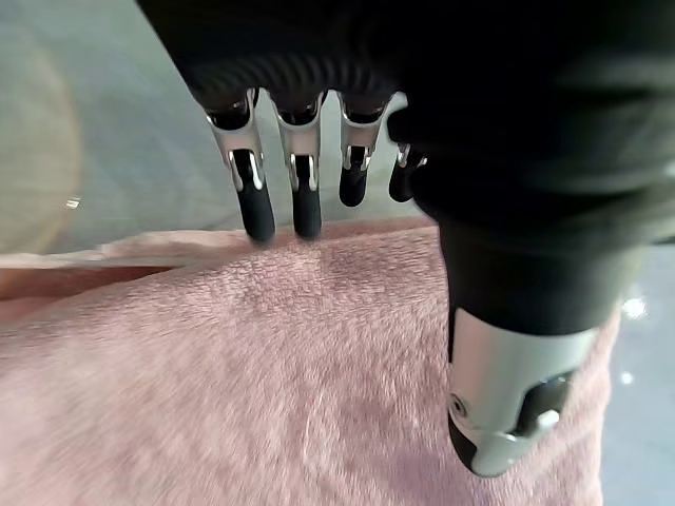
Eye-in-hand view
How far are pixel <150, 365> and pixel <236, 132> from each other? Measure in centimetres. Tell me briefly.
About 11.5 centimeters, straight-line.

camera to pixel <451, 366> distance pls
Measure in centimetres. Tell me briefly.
Depth: 8.8 centimeters.

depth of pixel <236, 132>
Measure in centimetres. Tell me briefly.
11.6 centimeters or so.

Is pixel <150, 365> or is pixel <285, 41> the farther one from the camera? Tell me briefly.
Pixel <150, 365>, I'd say.

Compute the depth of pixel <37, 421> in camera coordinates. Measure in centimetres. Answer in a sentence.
That's 14.6 centimeters.

